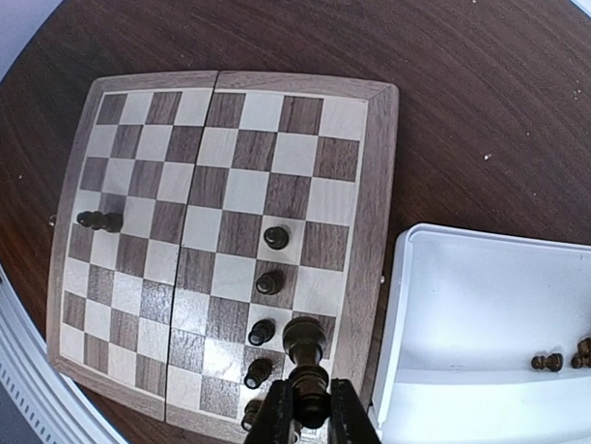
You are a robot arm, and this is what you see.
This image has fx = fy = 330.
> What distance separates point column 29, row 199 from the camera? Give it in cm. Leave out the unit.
28.9
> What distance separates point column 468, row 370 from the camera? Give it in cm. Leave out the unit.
21.3
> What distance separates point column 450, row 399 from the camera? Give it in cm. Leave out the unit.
21.3
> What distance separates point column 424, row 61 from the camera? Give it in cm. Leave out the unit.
25.1
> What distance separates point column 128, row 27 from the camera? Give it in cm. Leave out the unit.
29.9
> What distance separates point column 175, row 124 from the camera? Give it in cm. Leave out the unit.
24.4
